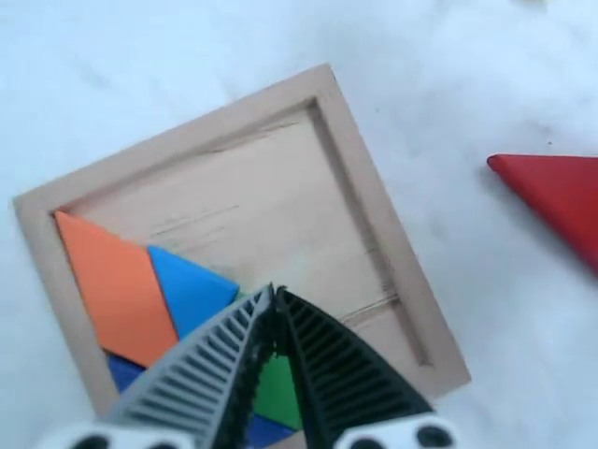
<question>distance from camera to the blue triangle at pixel [191, 290]? [centimeters] Return JSON.</question>
<answer>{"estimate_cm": 14.3}</answer>
<question>Distance of the orange parallelogram at pixel [117, 286] from the lens? [centimeters] Return JSON.</question>
<answer>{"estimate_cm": 14.3}</answer>
<question>distance camera the square wooden tray at pixel [360, 201]
[centimeters] Return JSON.</question>
<answer>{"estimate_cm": 15.1}</answer>
<question>What's the distance to the spot at pixel [452, 369] from the camera position? [centimeters] Return JSON.</question>
<answer>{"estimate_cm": 14.4}</answer>
